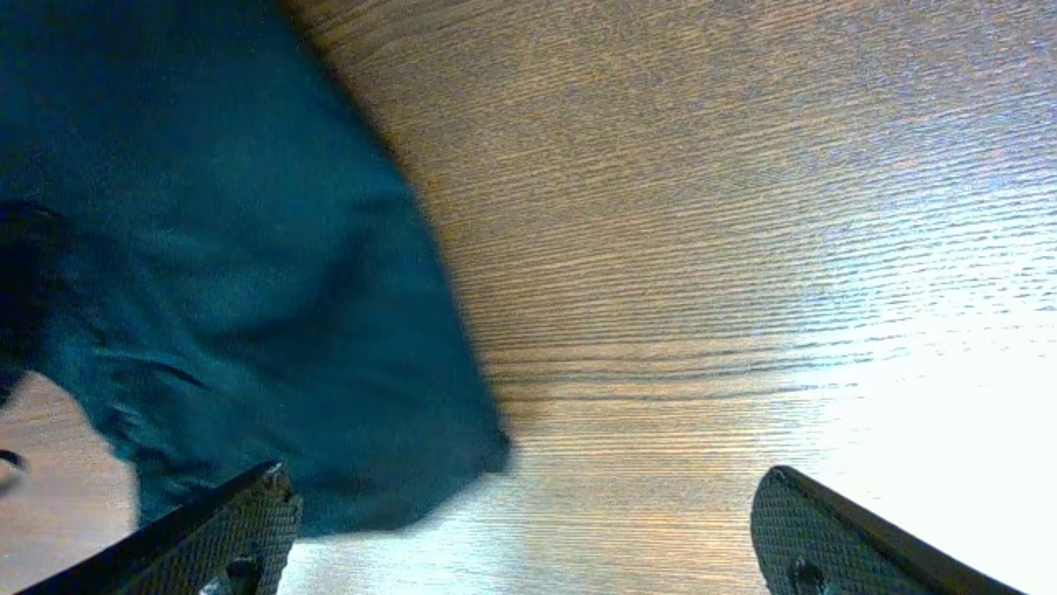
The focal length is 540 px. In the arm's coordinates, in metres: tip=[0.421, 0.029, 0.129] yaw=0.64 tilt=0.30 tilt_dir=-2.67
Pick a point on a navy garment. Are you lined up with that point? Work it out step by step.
Navy garment: pixel (255, 341)
Going straight down, the gripper lands at: (623, 261)
Error right in the picture: about -0.188 m
Error up in the picture: about -0.060 m
Picture right, in the arm's axes = (cos(yaw), sin(yaw)) = (cos(0.64), sin(0.64)) = (0.802, 0.597)
Picture up, in the arm's axes = (-sin(yaw), cos(yaw)) = (-0.597, 0.802)
Move = error right * picture right + error up * picture up = -0.188 * (0.802, 0.597) + (-0.060) * (-0.597, 0.802) = (-0.115, -0.160) m
Target = tip + move = (0.421, 0.029) + (-0.115, -0.160) = (0.306, -0.131) m
Distance to move = sqrt((-0.115)^2 + (-0.160)^2) = 0.197 m
Lined up (within 0.02 m)? 0.197 >= 0.02, so no
